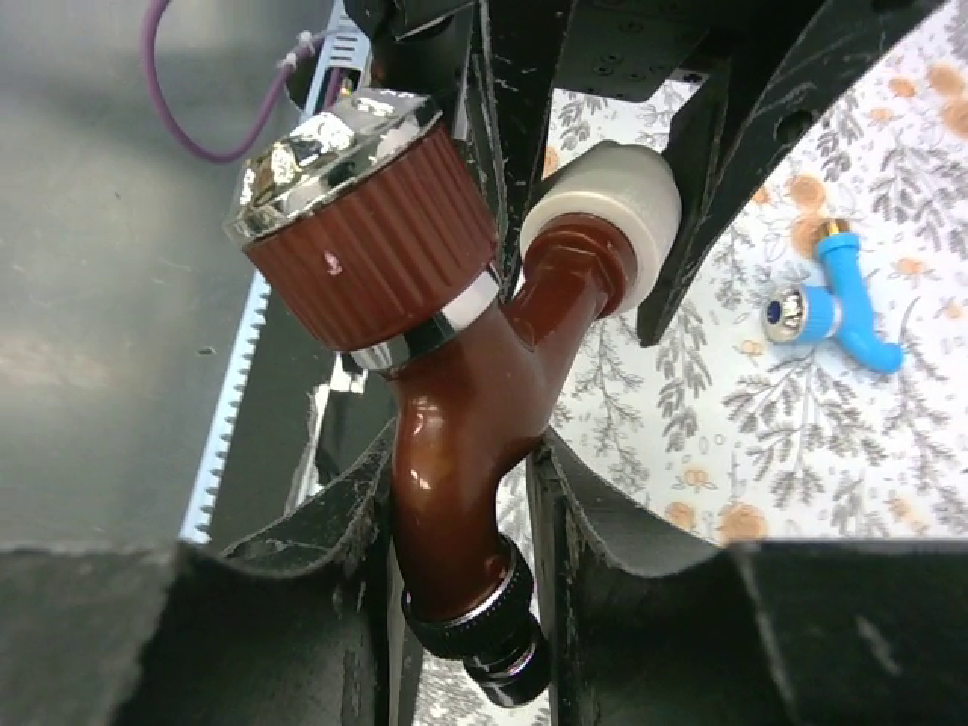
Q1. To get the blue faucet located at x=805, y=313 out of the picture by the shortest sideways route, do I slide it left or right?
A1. Right

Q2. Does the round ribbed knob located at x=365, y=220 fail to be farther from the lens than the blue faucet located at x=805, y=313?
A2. Yes

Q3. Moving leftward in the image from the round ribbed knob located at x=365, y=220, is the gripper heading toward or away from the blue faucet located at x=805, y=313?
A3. Away from

